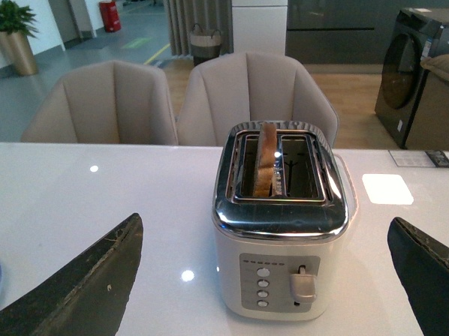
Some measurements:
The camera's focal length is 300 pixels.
What is the projected distance from the fingertips to the bread slice along the approach direction in mm? -> approximately 265 mm
Distance from the end of the fingers to the chrome-topped toaster, please. (Unit: mm) -> approximately 206 mm
What direction, left or right, puts the gripper in line with the bread slice? -> right
